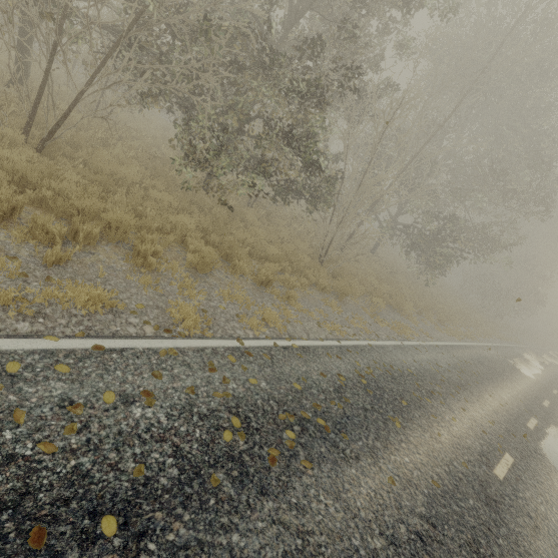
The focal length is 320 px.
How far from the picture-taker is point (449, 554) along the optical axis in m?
4.04

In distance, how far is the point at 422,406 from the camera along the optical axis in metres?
7.11

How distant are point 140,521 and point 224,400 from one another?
165cm

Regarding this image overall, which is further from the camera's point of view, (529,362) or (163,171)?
(529,362)

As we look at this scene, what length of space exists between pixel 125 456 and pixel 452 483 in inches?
199

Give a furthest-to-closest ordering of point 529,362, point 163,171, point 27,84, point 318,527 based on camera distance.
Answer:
point 529,362, point 163,171, point 27,84, point 318,527

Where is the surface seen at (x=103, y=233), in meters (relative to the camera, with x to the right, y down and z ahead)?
(-3.49, -0.90, 6.32)

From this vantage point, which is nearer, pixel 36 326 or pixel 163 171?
pixel 36 326

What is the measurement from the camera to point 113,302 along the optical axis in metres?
4.73

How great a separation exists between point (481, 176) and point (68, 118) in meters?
21.2

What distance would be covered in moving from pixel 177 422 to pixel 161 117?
86.7 ft

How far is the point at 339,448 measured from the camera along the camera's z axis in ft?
14.9

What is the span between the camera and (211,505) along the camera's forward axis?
2.99 m

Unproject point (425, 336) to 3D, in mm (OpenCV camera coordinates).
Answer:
(6048, 2340, 13429)

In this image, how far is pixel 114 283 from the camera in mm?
5238

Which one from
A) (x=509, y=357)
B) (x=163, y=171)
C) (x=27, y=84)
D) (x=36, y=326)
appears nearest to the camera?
(x=36, y=326)

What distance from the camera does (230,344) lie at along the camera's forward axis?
17.5 ft

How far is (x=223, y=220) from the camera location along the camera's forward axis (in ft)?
34.7

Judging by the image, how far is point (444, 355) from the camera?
11.8 m

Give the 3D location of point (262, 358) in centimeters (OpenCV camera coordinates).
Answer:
(-27, 132, 546)

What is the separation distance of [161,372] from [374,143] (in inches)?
458

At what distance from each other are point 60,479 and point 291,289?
732 centimetres

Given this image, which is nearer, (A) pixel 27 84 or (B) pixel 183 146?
(A) pixel 27 84
